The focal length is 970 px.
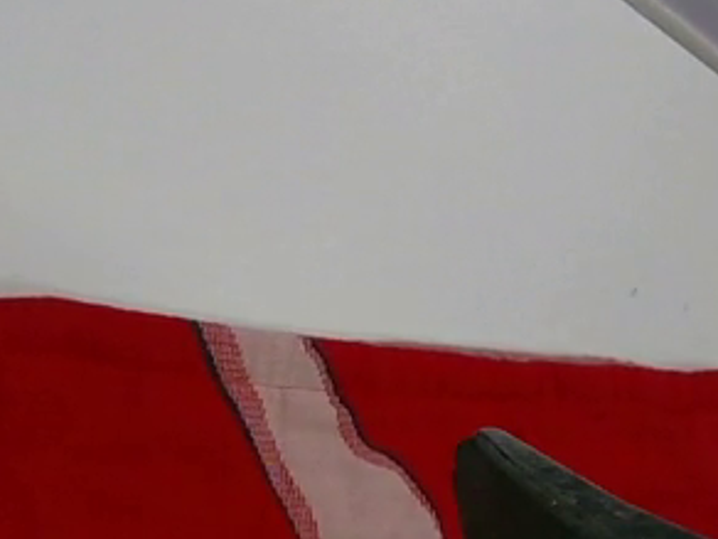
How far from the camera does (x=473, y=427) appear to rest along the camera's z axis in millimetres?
429

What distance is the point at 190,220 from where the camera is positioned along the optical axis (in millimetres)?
375

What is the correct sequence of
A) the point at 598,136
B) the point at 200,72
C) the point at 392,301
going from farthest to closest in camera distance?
the point at 598,136 > the point at 392,301 > the point at 200,72

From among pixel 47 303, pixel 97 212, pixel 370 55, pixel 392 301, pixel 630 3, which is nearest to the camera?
pixel 47 303

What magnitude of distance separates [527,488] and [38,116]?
278mm

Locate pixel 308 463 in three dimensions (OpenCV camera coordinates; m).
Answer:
(-0.020, 0.075, 0.370)

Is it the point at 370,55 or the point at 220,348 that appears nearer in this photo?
the point at 220,348

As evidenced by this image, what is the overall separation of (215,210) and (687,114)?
14.51 inches

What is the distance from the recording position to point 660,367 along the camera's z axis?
0.518m

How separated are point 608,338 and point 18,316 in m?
0.322

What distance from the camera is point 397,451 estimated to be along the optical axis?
0.398 metres

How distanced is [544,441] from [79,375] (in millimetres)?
228

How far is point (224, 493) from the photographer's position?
342 mm

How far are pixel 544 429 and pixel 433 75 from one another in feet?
0.596

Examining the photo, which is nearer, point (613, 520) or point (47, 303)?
point (613, 520)

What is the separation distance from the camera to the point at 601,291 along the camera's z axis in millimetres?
528

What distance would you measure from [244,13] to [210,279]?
0.128 metres

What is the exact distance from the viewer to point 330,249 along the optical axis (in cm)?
41.6

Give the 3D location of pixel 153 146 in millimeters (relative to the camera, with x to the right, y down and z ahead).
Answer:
(-81, -48, 375)

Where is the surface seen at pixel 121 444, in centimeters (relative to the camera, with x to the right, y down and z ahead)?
(-8.1, 6.0, 32.1)

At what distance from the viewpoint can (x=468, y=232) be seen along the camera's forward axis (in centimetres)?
47.5

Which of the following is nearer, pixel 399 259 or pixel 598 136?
pixel 399 259

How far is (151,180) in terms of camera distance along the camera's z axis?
1.212 ft
